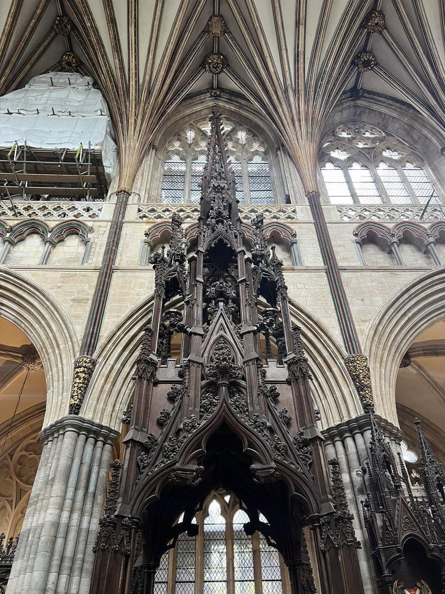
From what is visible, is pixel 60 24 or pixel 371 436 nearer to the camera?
pixel 371 436

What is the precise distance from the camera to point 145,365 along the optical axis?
4.92 meters

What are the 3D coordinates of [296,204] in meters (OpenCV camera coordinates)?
(1.81, -2.25, 11.14)

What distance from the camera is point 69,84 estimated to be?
46.0 ft

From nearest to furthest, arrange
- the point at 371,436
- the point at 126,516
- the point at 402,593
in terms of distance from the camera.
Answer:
the point at 126,516, the point at 402,593, the point at 371,436

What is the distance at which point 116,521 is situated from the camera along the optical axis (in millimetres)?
3807

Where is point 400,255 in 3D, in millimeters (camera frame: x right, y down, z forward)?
(3830, -887, 9852)

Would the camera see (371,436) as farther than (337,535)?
Yes

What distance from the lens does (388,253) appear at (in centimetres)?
1010

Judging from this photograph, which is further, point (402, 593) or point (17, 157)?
point (17, 157)

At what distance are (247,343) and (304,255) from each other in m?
5.02

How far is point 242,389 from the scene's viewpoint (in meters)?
4.79

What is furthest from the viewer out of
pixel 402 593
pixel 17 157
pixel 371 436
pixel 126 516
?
pixel 17 157

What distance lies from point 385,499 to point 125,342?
15.7 ft

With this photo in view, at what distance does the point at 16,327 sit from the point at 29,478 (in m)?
4.22

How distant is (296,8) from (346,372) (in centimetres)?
1136

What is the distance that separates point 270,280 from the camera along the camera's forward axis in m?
6.56

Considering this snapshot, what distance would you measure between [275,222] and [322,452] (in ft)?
22.5

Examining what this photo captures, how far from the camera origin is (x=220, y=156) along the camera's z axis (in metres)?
8.58

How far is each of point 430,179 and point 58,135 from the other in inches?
409

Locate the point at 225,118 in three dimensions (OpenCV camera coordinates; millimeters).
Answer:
(104, -5764, 14828)

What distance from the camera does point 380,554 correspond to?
550 centimetres

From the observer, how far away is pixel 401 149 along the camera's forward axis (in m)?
14.2
